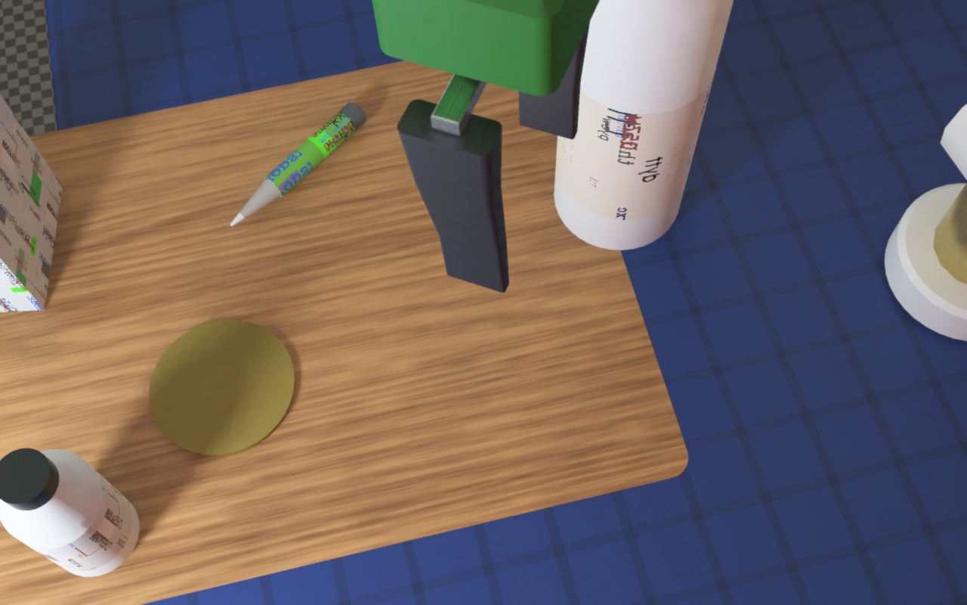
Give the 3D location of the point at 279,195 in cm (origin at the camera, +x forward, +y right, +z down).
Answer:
(77.1, -14.2, -7.4)

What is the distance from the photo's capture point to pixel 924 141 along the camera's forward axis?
78.9cm

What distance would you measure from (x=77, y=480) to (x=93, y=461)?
0.338ft

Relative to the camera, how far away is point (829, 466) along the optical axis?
68.4cm

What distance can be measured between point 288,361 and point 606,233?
0.226m

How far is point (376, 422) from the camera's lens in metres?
0.703

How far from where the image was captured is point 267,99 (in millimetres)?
817

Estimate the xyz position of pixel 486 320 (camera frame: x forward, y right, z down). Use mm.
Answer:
(733, 2, 12)

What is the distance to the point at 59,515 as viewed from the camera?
587 mm

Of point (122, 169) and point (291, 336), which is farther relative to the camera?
point (122, 169)

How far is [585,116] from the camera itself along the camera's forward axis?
0.639 meters

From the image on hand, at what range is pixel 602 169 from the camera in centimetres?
67.3

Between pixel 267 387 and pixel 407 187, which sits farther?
pixel 407 187

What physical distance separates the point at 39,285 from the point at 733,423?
0.463m

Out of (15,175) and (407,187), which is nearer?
(15,175)

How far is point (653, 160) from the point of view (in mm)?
659

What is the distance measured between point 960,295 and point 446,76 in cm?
38.8
